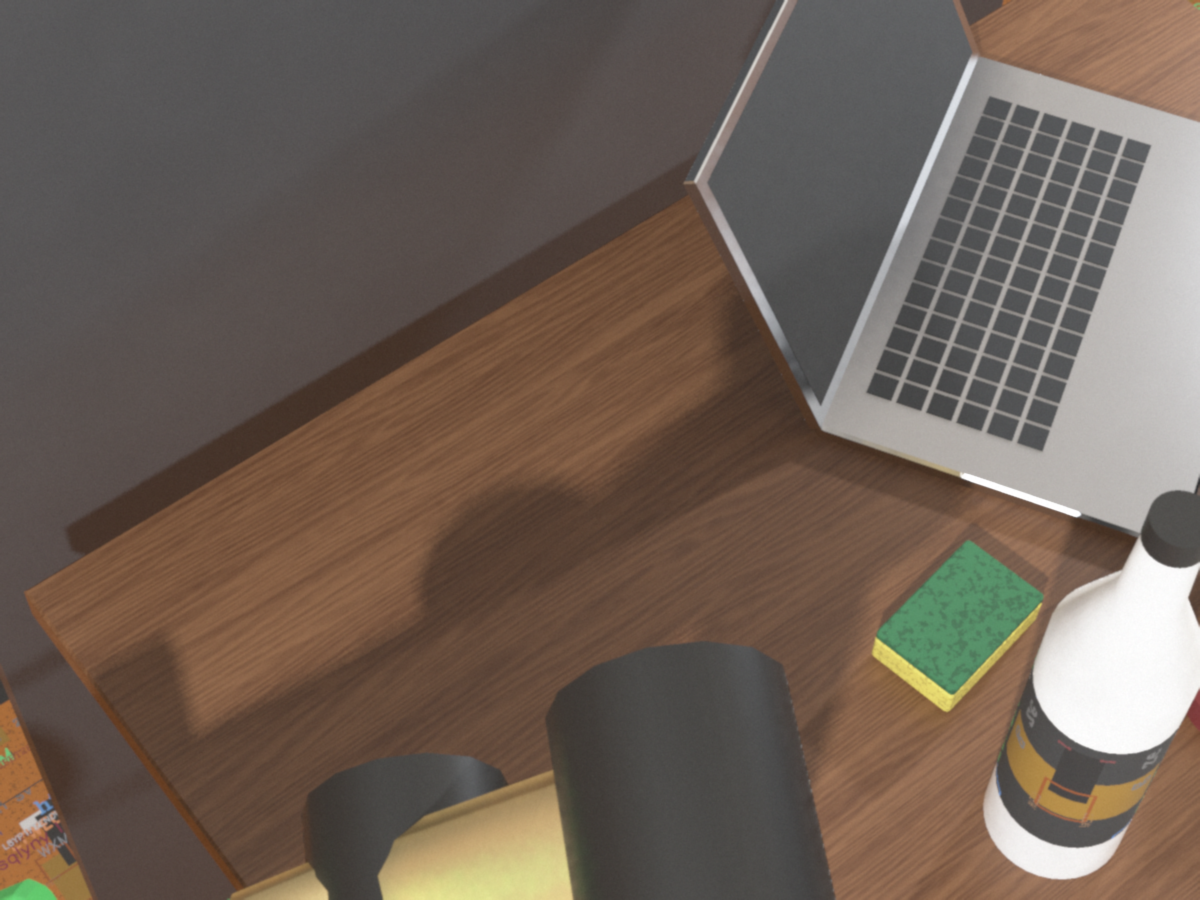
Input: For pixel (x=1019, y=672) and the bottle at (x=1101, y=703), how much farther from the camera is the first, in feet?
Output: 0.7 feet
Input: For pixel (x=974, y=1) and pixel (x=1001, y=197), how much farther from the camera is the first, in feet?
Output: 0.9 feet
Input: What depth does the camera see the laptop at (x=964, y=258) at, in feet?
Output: 4.7 feet
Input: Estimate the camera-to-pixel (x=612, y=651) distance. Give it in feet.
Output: 4.2 feet
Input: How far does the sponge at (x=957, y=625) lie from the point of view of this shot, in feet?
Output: 4.2 feet
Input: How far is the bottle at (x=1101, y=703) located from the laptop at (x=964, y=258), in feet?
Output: 1.5 feet
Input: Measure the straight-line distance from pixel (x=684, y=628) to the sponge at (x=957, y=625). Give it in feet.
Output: 0.5 feet
